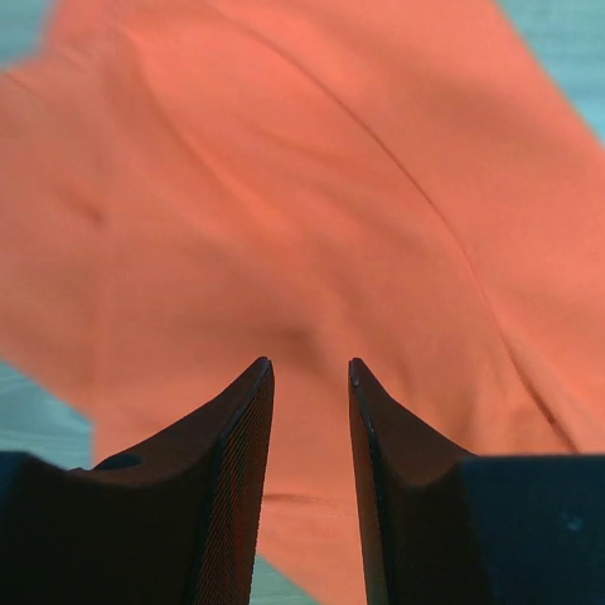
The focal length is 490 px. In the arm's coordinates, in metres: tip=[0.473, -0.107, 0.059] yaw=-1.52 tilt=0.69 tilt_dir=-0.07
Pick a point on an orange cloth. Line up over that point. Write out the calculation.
Orange cloth: at (203, 188)
Going straight down, the gripper lands at: (303, 334)
Offset right in the picture ≈ -0.033 m
Offset up in the picture ≈ 0.053 m
Picture right, in the arm's axes = (cos(yaw), sin(yaw)) = (cos(-1.52), sin(-1.52)) = (0.051, -0.999)
Picture up, in the arm's axes = (-sin(yaw), cos(yaw)) = (0.999, 0.051)
Move = offset right × picture right + offset up × picture up = -0.033 × (0.051, -0.999) + 0.053 × (0.999, 0.051) = (0.051, 0.036) m
Target = tip + move = (0.473, -0.107) + (0.051, 0.036) = (0.524, -0.071) m
Length of the move = √(0.051² + 0.036²) = 0.062 m
Lined up before the move (within 0.02 m)? 0.062 ≥ 0.02, so no
